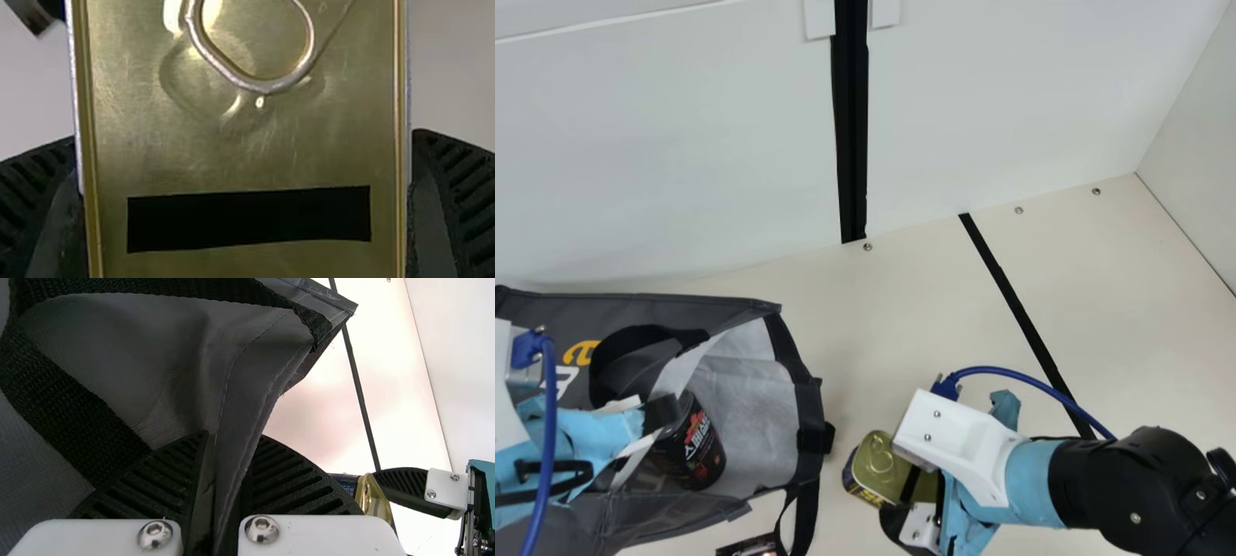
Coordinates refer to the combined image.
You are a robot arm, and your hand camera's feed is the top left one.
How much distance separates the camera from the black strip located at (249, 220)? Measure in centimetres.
approximately 10.4 centimetres
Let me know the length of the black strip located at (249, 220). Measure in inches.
approximately 1.6 inches
